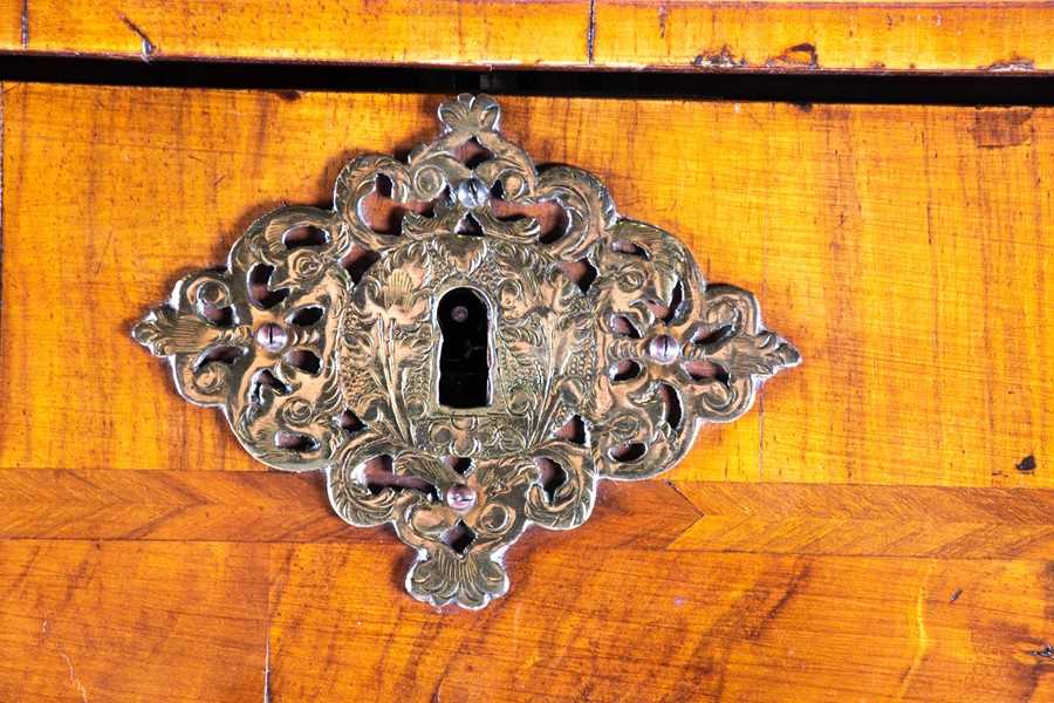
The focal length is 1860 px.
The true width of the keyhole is 1.0cm.
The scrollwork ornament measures 13.4cm across.
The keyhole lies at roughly 38.1cm from the camera.
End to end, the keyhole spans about 2.4cm.
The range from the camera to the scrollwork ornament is 37.2cm.
